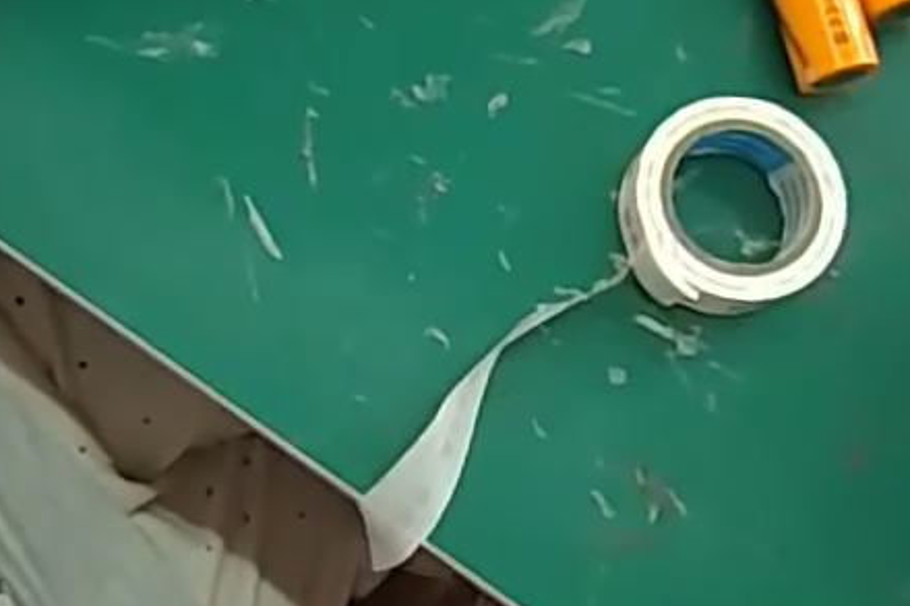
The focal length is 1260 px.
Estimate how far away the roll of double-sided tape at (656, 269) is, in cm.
33.5
